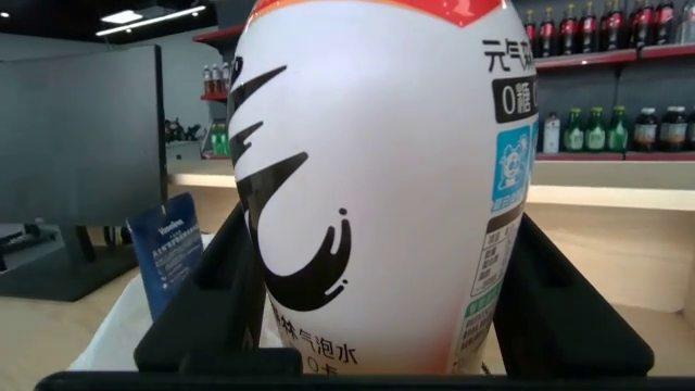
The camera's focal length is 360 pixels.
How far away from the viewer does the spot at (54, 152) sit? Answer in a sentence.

Seen from the camera, the spot at (54, 152) lies at a depth of 26 inches.

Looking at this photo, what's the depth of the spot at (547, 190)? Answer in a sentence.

The camera's distance to the spot at (547, 190) comes out to 15 inches.

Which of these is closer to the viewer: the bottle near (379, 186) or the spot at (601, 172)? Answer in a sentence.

Of the bottle near (379, 186) and the spot at (601, 172), the camera is closer to the bottle near (379, 186).

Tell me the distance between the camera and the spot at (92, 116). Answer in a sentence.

The spot at (92, 116) has a depth from the camera of 25 inches.

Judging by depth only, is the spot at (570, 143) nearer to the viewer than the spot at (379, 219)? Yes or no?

No

